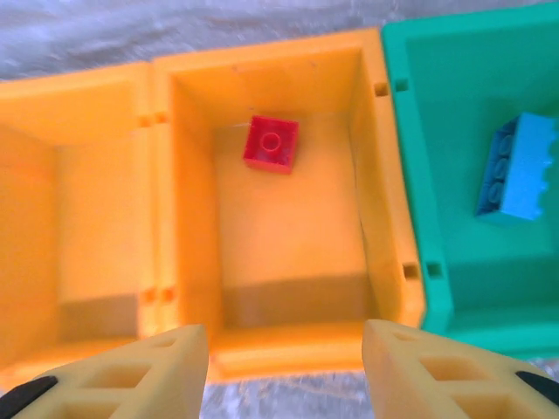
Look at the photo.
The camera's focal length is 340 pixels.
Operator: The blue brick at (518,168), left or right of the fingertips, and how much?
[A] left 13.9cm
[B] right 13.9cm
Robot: [B] right 13.9cm
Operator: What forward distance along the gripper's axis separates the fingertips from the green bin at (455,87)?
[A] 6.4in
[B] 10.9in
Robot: [A] 6.4in
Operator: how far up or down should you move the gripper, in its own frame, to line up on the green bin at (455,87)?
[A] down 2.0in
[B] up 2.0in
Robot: [B] up 2.0in
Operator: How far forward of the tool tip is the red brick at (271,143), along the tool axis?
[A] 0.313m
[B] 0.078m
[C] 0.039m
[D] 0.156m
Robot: [D] 0.156m
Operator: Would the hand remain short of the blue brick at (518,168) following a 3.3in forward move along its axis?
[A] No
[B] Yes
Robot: [B] Yes
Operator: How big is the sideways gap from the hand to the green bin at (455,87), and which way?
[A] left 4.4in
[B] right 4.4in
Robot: [B] right 4.4in
